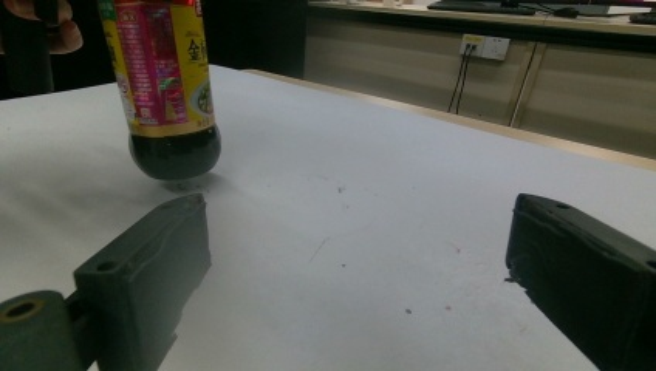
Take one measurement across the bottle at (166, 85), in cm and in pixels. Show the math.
True size ≈ 5.9 cm
Opposite edges: (121, 92), (210, 79)
Size in the image = √((210 - 121)² + (92 - 79)²) = 90 px
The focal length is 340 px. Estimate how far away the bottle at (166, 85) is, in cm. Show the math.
Depth = focal length × true size / size in the image = 340 × 5.9 / 90 = 22.3 cm
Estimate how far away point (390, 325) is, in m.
0.17
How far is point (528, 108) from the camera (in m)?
1.34
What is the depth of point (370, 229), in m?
0.24
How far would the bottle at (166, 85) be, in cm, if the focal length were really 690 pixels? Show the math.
Depth = focal length × true size / size in the image = 690 × 5.9 / 90 = 45.2 cm
